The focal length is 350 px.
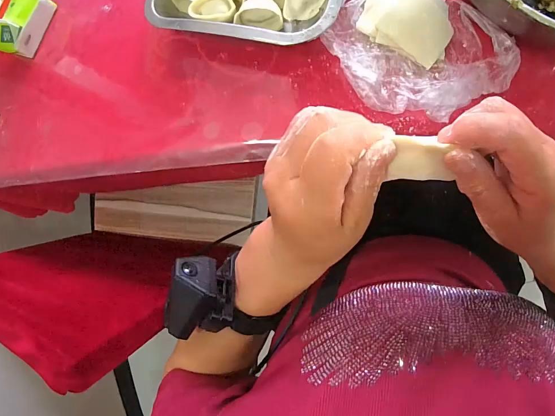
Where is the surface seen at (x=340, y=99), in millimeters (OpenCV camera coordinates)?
(55, -96, 295)

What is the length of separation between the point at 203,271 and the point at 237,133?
14.4 centimetres

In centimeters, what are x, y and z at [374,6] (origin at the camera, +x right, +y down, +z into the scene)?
(8.4, -18.5, 27.4)

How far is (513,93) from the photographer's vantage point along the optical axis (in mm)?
260

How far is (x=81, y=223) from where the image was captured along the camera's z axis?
103.2 centimetres

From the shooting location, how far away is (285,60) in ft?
1.014

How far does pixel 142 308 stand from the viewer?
302mm

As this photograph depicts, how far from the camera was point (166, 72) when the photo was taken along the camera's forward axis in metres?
0.341

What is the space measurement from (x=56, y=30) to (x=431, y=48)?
51.2cm

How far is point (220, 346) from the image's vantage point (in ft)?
0.866

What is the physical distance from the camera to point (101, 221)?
2.273ft

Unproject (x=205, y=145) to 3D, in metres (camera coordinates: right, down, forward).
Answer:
(-0.070, -0.058, 0.327)

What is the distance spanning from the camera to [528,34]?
25.3 centimetres

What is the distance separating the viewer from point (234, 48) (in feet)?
1.059
